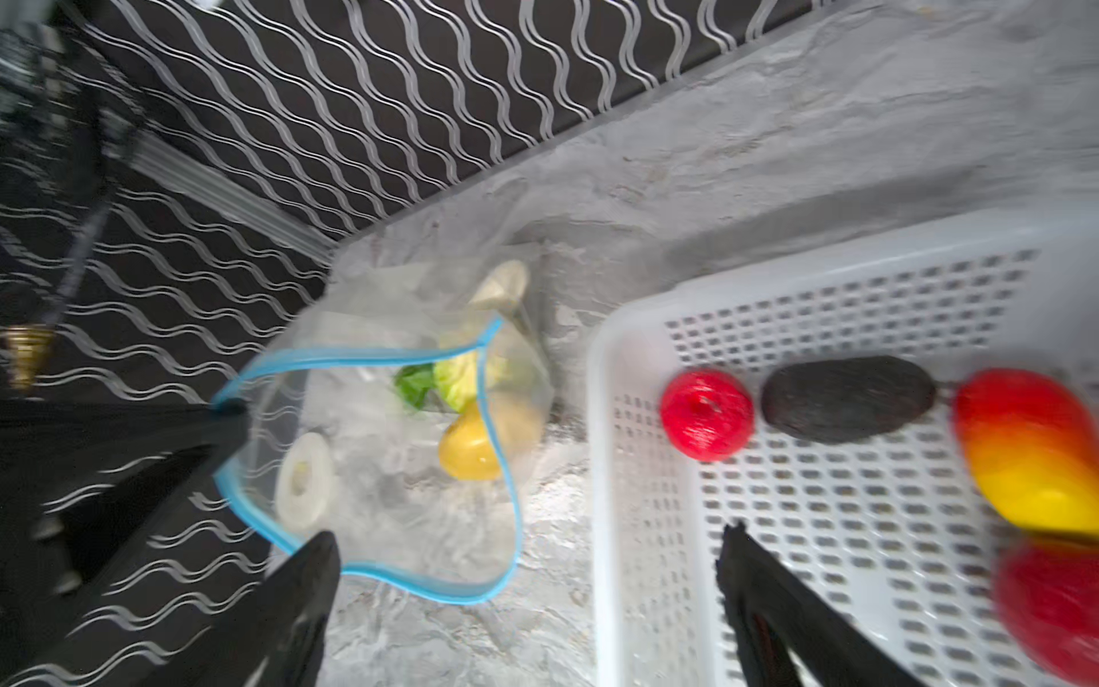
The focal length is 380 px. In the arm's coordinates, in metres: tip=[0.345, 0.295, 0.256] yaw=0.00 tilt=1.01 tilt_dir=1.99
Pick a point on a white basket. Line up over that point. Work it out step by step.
White basket: pixel (971, 292)
Where the gripper would land: (700, 525)
Gap right in the picture ≈ 0.158 m
Gap up in the picture ≈ 0.103 m
Picture right, in the arm's axes = (cos(yaw), sin(yaw)) = (cos(0.00), sin(0.00)) = (1.000, 0.000)
Picture up, in the arm's axes = (-sin(yaw), cos(yaw)) = (0.000, 1.000)
Move = gap right · picture right + gap up · picture up = 0.158 · (1.000, 0.000) + 0.103 · (0.000, 1.000) = (0.158, 0.103) m
Goal = tip + move = (0.345, 0.295) + (0.158, 0.103) = (0.503, 0.398) m
Length of the move = √(0.158² + 0.103²) = 0.189 m
Lined up before the move (within 0.02 m)? 0.189 ≥ 0.02, so no
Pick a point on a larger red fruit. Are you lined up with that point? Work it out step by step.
Larger red fruit: pixel (707, 416)
Where the gripper would land: (700, 525)
Gap right in the picture ≈ 0.025 m
Gap up in the picture ≈ 0.061 m
Picture right, in the arm's axes = (cos(yaw), sin(yaw)) = (cos(0.00), sin(0.00)) = (1.000, 0.000)
Picture up, in the arm's axes = (-sin(yaw), cos(yaw)) = (0.000, 1.000)
Move = gap right · picture right + gap up · picture up = 0.025 · (1.000, 0.000) + 0.061 · (0.000, 1.000) = (0.025, 0.061) m
Goal = tip + move = (0.345, 0.295) + (0.025, 0.061) = (0.370, 0.356) m
Length of the move = √(0.025² + 0.061²) = 0.066 m
Lined up (within 0.02 m)? 0.066 ≥ 0.02, so no
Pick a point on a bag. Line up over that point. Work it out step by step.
Bag: pixel (398, 392)
Where the gripper would land: (700, 525)
Gap right in the picture ≈ -0.344 m
Gap up in the picture ≈ 0.144 m
Picture right, in the arm's axes = (cos(yaw), sin(yaw)) = (cos(0.00), sin(0.00)) = (1.000, 0.000)
Picture up, in the arm's axes = (-sin(yaw), cos(yaw)) = (0.000, 1.000)
Move = gap right · picture right + gap up · picture up = -0.344 · (1.000, 0.000) + 0.144 · (0.000, 1.000) = (-0.344, 0.144) m
Goal = tip + move = (0.345, 0.295) + (-0.344, 0.144) = (0.001, 0.439) m
Length of the move = √((-0.344)² + 0.144²) = 0.373 m
Lined up before the move (within 0.02 m)? 0.373 ≥ 0.02, so no
